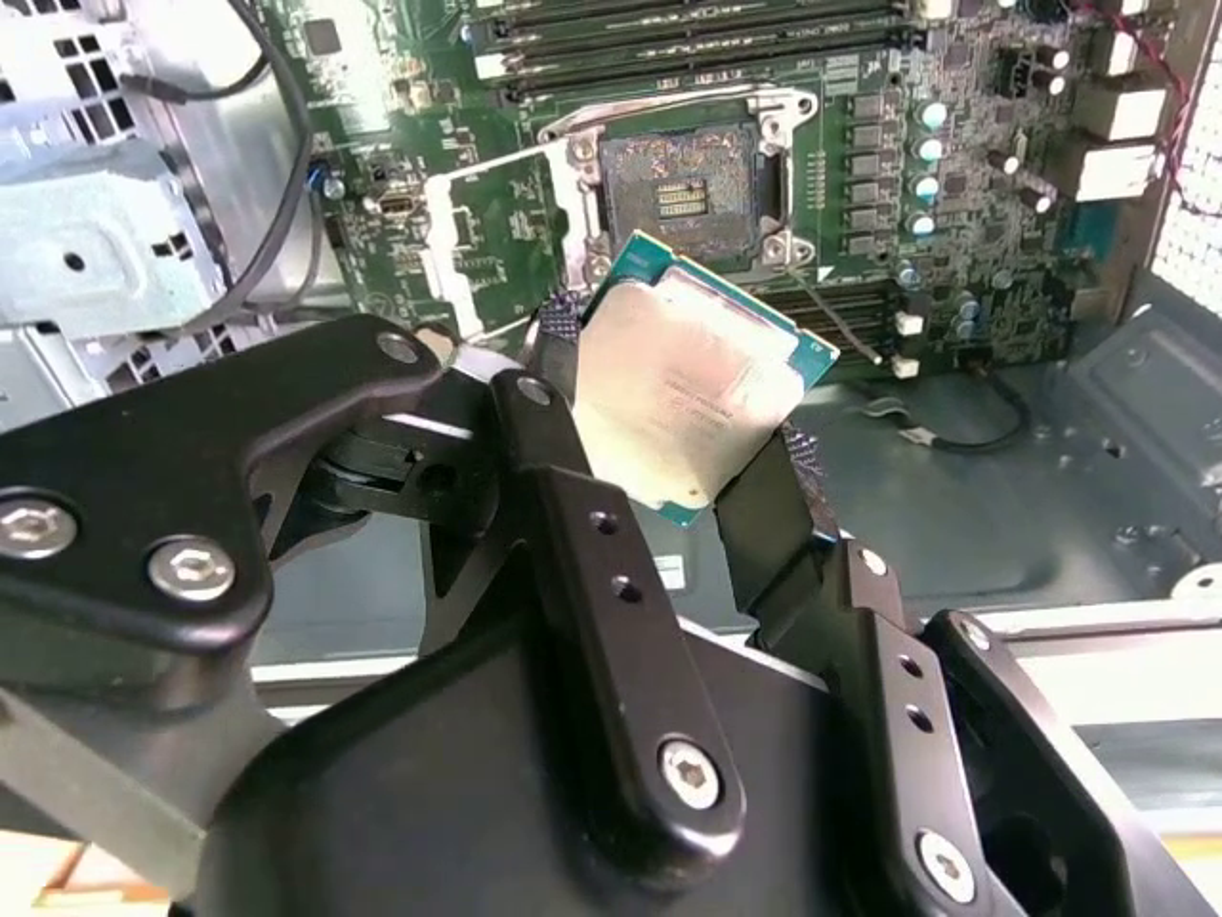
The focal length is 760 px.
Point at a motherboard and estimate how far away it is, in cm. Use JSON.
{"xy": [884, 163], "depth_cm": 28.3}
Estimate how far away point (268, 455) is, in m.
0.078
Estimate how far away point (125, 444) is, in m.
0.068
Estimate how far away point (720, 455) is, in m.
0.153
